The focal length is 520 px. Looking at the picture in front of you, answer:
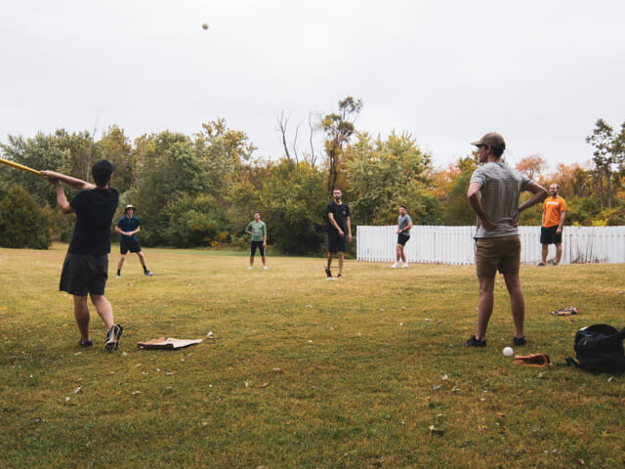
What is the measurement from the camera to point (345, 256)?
29.4 m

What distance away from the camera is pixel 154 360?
17.5ft

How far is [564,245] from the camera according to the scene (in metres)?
18.4

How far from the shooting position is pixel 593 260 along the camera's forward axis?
59.1 feet

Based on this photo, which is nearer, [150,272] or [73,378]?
[73,378]

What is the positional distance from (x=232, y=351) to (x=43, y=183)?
164 feet

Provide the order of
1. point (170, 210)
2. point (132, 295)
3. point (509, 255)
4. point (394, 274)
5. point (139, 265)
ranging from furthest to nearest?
1. point (170, 210)
2. point (139, 265)
3. point (394, 274)
4. point (132, 295)
5. point (509, 255)

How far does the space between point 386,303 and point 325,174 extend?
29041mm

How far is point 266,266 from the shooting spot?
756 inches

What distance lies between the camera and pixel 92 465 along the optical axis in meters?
2.99

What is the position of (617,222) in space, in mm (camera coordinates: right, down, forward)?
(15171, -608, 26008)

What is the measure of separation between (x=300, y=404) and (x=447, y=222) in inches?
1123

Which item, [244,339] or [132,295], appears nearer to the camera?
[244,339]

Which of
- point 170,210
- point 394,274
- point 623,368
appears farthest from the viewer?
point 170,210

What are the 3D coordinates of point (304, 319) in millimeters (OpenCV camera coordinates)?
(-117, 1205, 7355)

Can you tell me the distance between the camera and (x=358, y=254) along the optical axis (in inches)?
1009

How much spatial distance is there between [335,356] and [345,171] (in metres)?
29.9

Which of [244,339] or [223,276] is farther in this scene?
[223,276]

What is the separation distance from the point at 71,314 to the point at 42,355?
2.76m

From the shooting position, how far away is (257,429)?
135 inches

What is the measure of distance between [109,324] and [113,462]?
10.2 ft

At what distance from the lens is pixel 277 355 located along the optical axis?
540 cm

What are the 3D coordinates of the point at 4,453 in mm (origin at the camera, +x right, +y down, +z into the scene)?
(-1869, 1329, 3152)
